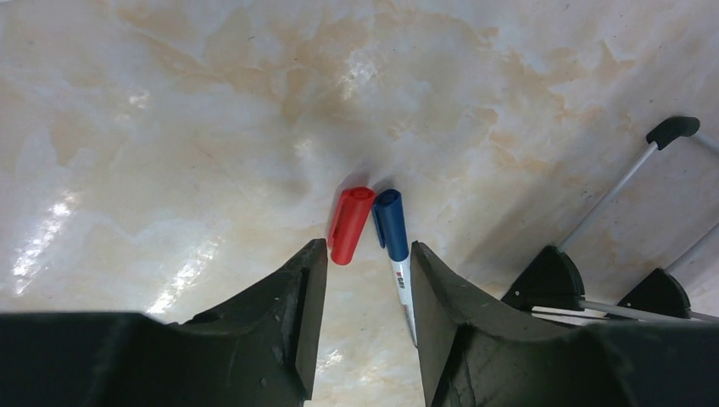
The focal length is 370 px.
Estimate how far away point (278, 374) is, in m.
0.08
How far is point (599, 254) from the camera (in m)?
0.27
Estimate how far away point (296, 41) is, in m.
0.12
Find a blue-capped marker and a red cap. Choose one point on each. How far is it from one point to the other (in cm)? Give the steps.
Blue-capped marker: at (387, 214), depth ≈ 16.8 cm
Red cap: at (355, 203), depth ≈ 15.9 cm
Gap in the image plane ≈ 1.5 cm
Depth gap = 16.8 - 15.9 = 0.9 cm
Straight-line distance = √(gap in the image plane² + depth gap²) = √(1.5² + 0.9²) = 1.7 cm
